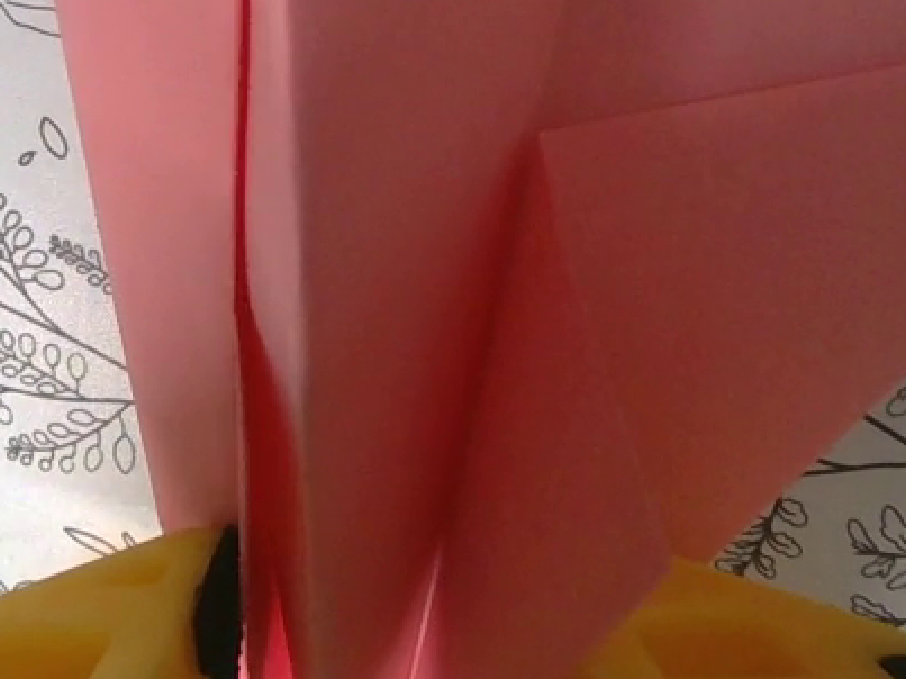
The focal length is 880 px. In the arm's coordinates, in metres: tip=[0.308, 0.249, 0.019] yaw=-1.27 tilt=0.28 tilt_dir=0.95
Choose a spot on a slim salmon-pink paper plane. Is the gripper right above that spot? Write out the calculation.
Slim salmon-pink paper plane: pixel (572, 68)
Where the gripper would land: (373, 565)
Offset right in the picture ~ 0.018 m
Offset up in the picture ~ 0.052 m
Picture right, in the arm's axes = (cos(yaw), sin(yaw)) = (cos(-1.27), sin(-1.27)) = (0.296, -0.955)
Picture up, in the arm's axes = (-sin(yaw), cos(yaw)) = (0.955, 0.296)
Move = offset right * picture right + offset up * picture up = 0.018 * (0.296, -0.955) + 0.052 * (0.955, 0.296) = (0.055, -0.002) m
Goal = tip + move = (0.308, 0.249) + (0.055, -0.002) = (0.363, 0.247) m
Distance to move = sqrt(0.055**2 + (-0.002)**2) = 0.055 m
Lined up (within 0.02 m)? 0.055 >= 0.02, so no
